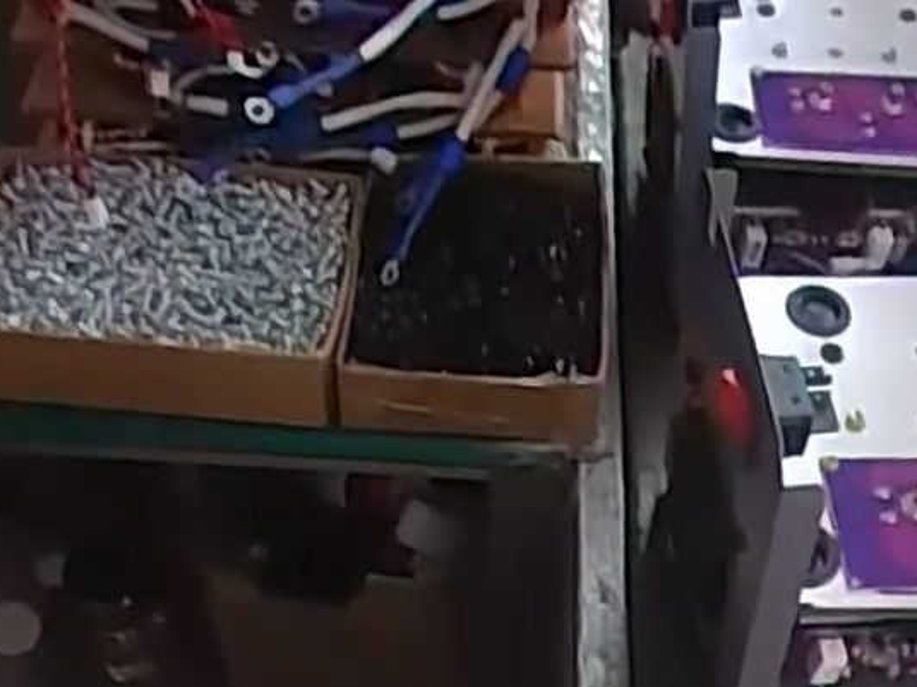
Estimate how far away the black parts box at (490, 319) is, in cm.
69.1
